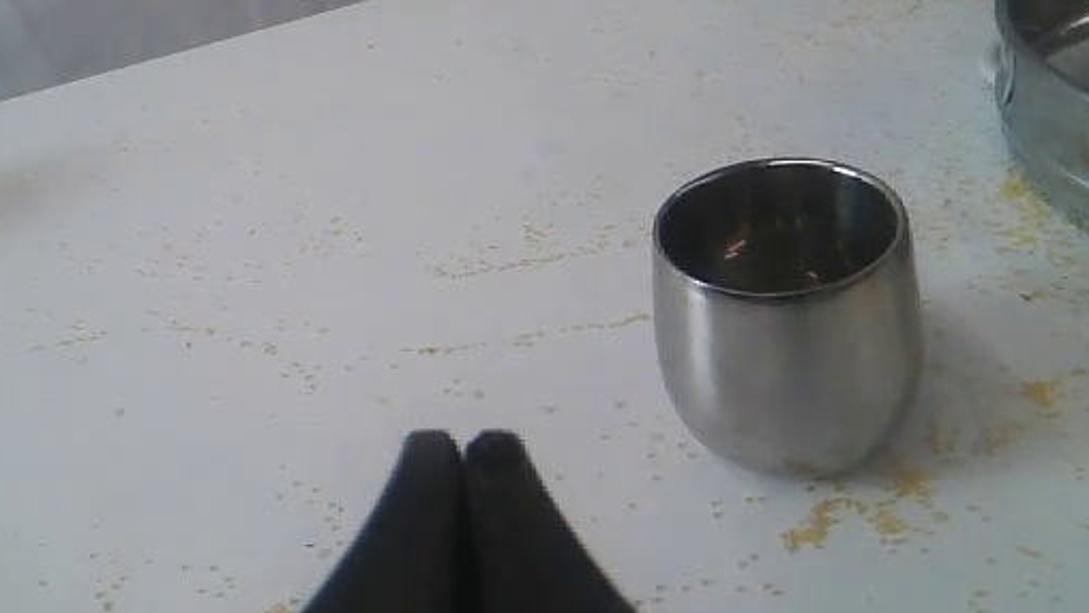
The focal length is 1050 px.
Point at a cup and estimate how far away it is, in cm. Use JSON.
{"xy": [787, 309], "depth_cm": 27.2}
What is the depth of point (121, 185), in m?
0.570
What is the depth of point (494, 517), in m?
0.094
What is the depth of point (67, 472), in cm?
39.0
